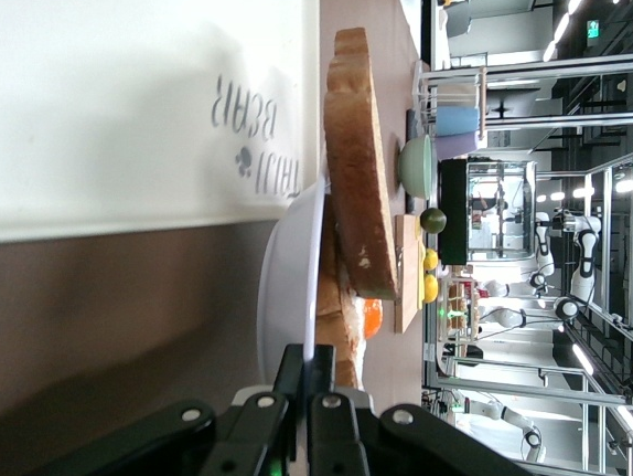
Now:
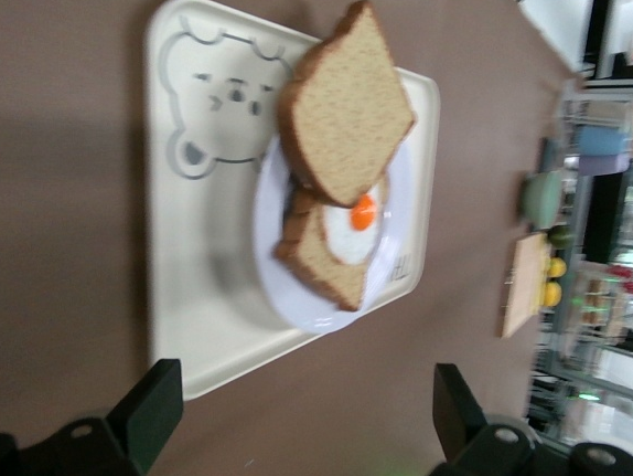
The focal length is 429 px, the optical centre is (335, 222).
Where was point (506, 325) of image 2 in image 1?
[402, 316]
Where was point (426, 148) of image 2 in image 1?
[307, 2]
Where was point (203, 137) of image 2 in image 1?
out of view
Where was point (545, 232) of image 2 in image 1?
[418, 216]
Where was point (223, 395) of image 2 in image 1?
out of view
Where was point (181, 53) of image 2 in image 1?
out of view
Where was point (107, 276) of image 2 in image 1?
out of view
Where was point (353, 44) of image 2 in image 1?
out of view
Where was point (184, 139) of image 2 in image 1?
out of view
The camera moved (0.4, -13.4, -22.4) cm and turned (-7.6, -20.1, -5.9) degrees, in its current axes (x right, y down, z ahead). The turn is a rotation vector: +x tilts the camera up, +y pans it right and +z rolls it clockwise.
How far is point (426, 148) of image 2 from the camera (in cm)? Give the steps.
Match in image 1: (307, 2)
Lens distortion: small
Without the rotation = (307, 2) rotated by (7.6, 20.1, 5.9) degrees = (495, -84)
Disparity in y = -84 - 148 = -232 px
Pixels from centre = -84 - 222 = -306 px
Depth = (focal length · move down - pixels from centre · move ahead) / disparity = (429 · (-13.4) - (-306) · (-22.4)) / (-232) = (-5748.6 - 6854.4) / (-232) = -12603 / (-232) = 54.3 cm
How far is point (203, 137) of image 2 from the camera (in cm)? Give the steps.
Match in image 1: out of view, so can't triangulate
Estimated depth ≈ 28.8 cm
